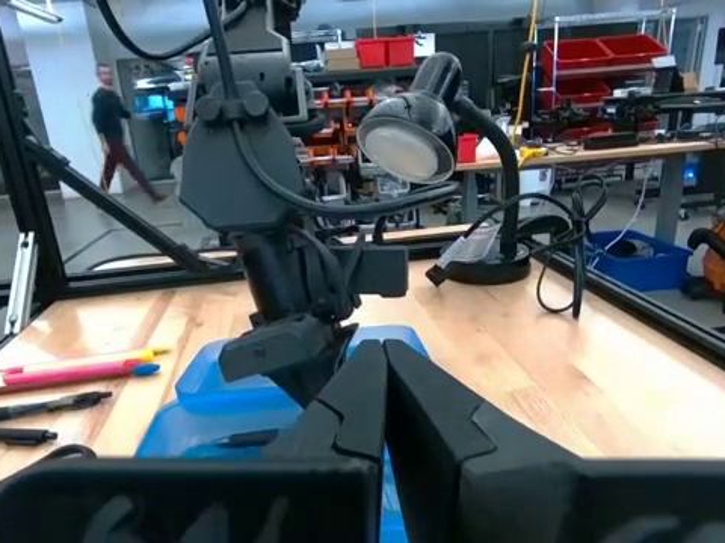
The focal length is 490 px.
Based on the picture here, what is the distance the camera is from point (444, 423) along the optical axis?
0.067 m

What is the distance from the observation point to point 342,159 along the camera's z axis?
2.059 metres

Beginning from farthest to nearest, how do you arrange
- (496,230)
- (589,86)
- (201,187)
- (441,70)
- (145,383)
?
(589,86)
(496,230)
(441,70)
(145,383)
(201,187)

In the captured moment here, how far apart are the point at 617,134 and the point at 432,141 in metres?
2.320

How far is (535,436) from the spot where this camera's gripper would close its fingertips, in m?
0.049

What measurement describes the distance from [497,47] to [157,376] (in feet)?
12.867

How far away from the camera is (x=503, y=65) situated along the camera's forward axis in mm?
3783

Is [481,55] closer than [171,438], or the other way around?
[171,438]

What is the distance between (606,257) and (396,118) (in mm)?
2006

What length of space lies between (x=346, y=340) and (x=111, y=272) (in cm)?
54.2

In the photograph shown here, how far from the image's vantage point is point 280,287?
29.4cm

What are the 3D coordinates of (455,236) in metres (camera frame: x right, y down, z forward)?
(0.147, -0.057, 0.798)

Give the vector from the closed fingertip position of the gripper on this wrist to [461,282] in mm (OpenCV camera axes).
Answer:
(123, -4, 538)

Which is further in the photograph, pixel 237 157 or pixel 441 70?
pixel 441 70

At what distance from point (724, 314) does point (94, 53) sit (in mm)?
4726

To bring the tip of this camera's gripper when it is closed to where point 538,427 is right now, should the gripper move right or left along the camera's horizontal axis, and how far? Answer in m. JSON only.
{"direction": "right", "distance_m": 0.126}

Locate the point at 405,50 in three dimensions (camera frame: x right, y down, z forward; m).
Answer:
(0.169, -0.884, 1.972)

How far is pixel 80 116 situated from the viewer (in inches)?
164.11

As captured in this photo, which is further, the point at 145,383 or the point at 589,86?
the point at 589,86

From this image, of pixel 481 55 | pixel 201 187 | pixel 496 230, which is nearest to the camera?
pixel 201 187

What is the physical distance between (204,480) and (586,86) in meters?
3.901

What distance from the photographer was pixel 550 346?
48.1 centimetres

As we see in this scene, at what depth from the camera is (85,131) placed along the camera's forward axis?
13.764ft

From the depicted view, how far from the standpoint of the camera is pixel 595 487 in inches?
1.38

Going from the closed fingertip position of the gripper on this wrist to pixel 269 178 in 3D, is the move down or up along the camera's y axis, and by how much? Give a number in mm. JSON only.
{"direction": "up", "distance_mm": 65}

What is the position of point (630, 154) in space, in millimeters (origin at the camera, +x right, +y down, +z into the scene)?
(1199, -526, 2271)

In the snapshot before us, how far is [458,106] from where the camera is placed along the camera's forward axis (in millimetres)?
609
